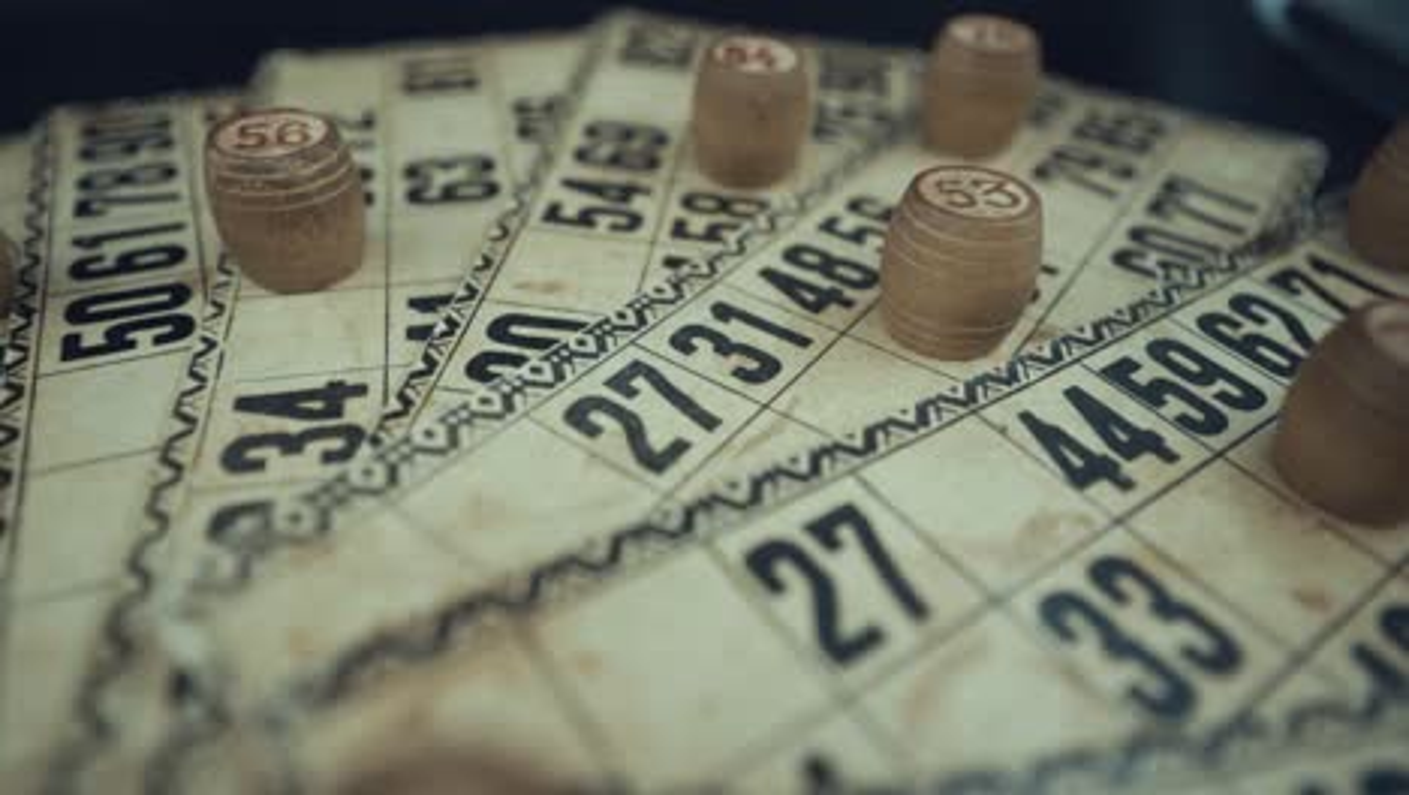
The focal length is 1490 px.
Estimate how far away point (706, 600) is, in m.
0.17
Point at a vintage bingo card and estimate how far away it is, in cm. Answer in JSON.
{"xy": [742, 356], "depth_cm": 20.6}
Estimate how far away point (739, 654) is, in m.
0.17
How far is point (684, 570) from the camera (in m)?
0.17
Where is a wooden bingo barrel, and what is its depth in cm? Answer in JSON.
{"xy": [961, 260], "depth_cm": 19.8}
